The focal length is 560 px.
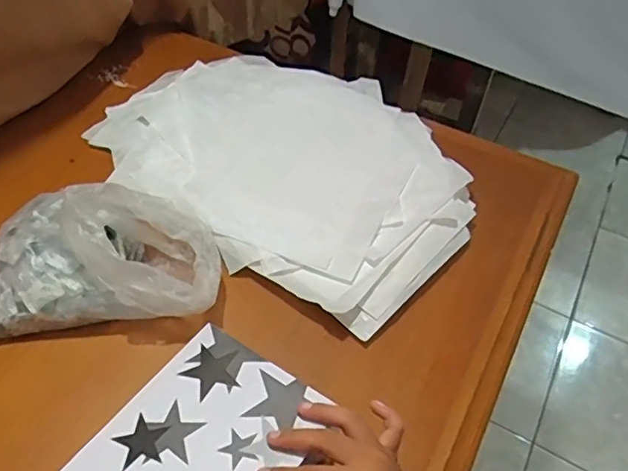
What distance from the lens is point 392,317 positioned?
64.8 cm

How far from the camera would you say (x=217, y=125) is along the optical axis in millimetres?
796

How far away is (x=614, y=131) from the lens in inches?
81.19

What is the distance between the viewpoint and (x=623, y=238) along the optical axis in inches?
72.14

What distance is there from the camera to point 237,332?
2.090 ft

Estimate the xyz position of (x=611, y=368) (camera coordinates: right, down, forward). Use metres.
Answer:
(0.766, 0.343, 1.518)

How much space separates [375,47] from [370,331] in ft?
4.24

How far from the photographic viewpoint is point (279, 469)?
406 mm

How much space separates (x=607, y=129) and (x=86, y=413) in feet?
6.63

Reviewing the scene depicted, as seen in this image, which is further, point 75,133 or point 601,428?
point 601,428

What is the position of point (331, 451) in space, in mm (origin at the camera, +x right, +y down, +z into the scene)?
(12, 156, 411)

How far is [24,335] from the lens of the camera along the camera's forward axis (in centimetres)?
59.6

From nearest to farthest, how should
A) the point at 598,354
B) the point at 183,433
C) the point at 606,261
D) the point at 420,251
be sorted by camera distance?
the point at 183,433 < the point at 420,251 < the point at 598,354 < the point at 606,261

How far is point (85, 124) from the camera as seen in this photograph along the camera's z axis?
0.84 meters

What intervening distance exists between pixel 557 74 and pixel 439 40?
233mm

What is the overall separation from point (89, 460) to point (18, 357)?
0.22 metres

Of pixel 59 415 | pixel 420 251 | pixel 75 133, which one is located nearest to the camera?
pixel 59 415

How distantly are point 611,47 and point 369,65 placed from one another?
0.88 m

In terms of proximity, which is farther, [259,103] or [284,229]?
[259,103]

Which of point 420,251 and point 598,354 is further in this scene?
point 598,354

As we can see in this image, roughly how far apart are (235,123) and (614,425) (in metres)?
1.22

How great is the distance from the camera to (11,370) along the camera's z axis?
22.50 inches

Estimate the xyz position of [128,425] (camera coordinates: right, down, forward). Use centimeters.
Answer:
(-14.8, 15.2, 44.1)
